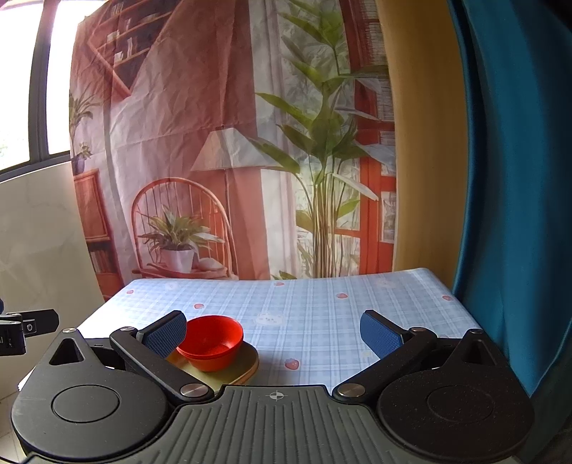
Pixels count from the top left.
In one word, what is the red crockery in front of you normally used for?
Serving

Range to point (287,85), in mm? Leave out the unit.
667

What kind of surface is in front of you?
A table with a checked cloth

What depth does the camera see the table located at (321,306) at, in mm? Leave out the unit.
622

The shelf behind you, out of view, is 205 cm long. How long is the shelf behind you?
205 cm

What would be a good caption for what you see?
A robot gripper reaches over a checked tablecloth towards red tableware, with printed and plain curtains behind.

